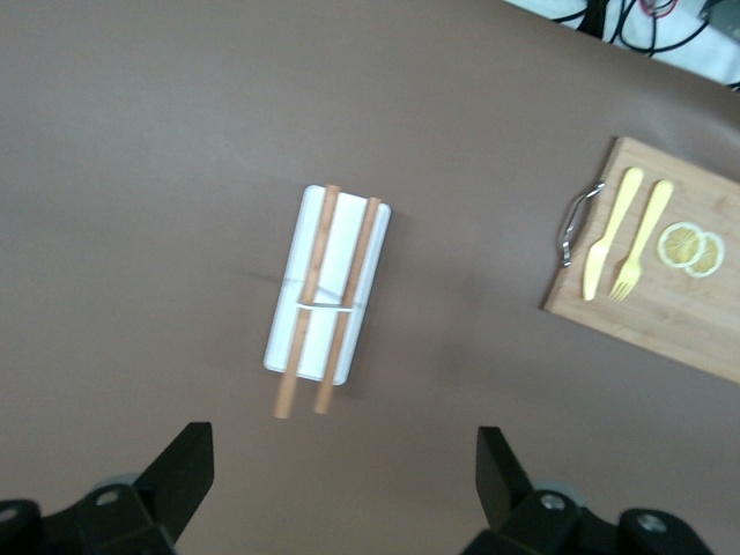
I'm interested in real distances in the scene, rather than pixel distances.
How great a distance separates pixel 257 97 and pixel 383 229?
0.220 m

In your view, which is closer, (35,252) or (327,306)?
(327,306)

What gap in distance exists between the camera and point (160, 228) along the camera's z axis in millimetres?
554

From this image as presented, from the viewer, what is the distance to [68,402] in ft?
1.897

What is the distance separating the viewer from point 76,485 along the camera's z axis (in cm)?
59.5

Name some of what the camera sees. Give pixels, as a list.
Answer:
- small white tray (290,325)

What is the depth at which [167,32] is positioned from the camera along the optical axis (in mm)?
521

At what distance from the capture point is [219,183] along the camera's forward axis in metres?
0.550

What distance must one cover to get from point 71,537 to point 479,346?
545mm

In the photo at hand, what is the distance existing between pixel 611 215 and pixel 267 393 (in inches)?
19.78

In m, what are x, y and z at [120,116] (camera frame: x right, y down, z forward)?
(-0.303, -0.199, 0.532)

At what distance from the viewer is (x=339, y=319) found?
487 mm

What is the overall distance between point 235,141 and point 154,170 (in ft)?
0.344

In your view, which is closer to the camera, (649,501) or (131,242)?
(131,242)

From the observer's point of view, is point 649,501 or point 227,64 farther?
point 649,501

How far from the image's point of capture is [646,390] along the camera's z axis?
626 mm

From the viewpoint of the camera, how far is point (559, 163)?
57.2 cm

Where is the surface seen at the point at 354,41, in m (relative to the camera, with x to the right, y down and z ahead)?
(-0.023, -0.290, 0.536)
